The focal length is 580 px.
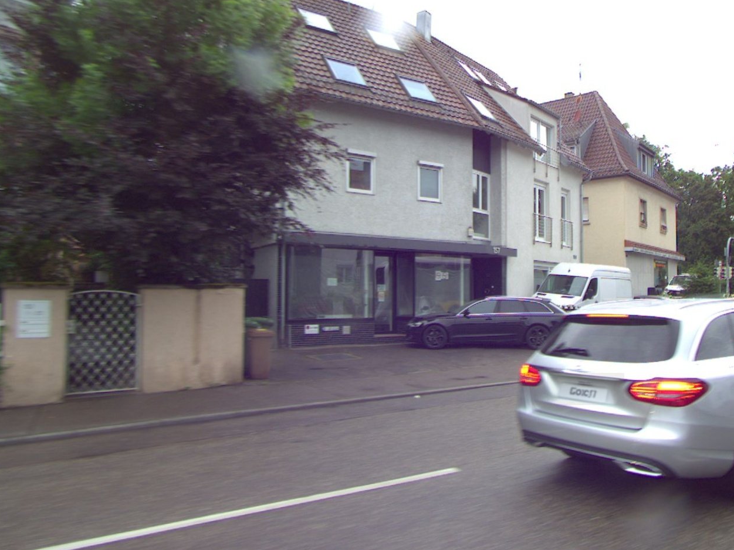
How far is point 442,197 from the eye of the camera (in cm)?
1909

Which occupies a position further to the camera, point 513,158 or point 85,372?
point 513,158

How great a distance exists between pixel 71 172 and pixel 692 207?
66.9 m

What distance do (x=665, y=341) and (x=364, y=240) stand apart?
13469 mm

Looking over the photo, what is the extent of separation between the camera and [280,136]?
9.59 m

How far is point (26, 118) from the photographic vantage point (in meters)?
8.96

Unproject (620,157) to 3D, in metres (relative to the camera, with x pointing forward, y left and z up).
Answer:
(30.80, -14.09, 6.29)

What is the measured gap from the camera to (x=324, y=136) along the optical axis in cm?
1014

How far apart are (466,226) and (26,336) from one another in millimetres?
13385

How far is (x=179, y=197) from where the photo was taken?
9.57 meters

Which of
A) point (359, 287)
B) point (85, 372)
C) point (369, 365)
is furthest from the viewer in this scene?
point (359, 287)

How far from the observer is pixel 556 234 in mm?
23990

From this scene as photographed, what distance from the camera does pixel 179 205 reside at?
31.3 ft

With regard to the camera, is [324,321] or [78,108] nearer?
[78,108]

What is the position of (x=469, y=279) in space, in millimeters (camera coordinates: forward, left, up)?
(21238, -3828, -157)

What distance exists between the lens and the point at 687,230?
60.4 metres

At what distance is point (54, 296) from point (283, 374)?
13.0 ft

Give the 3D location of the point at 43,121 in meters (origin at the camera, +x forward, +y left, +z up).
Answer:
(9.36, 4.84, 2.23)

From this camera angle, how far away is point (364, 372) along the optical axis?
457 inches

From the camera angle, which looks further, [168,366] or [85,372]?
[85,372]

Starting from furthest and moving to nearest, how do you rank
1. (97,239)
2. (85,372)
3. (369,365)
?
(369,365) → (85,372) → (97,239)

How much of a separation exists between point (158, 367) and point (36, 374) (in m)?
1.68

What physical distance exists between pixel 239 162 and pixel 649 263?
100 feet
